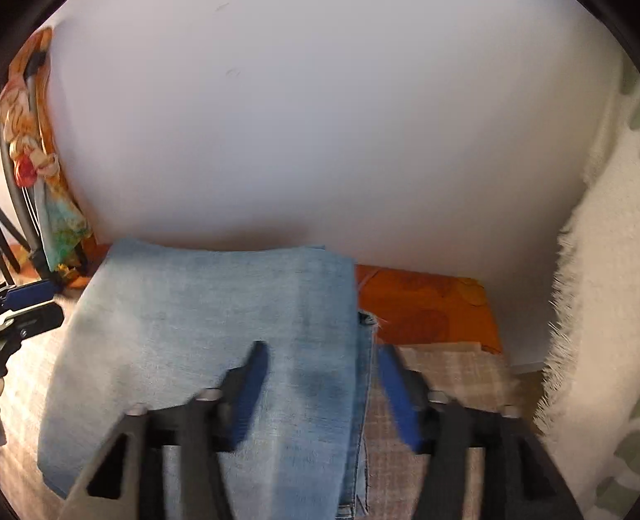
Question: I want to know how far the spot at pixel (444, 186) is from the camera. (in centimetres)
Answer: Depth: 19.7 cm.

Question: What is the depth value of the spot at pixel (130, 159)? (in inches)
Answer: The camera is 6.7 in from the spot at pixel (130, 159).

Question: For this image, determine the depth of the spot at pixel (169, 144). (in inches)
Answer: It's 6.5 in away.

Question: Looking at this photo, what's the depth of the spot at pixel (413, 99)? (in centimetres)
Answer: 14.3 cm, roughly.

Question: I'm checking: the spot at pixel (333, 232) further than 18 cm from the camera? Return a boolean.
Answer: true

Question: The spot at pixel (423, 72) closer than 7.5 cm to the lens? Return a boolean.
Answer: false

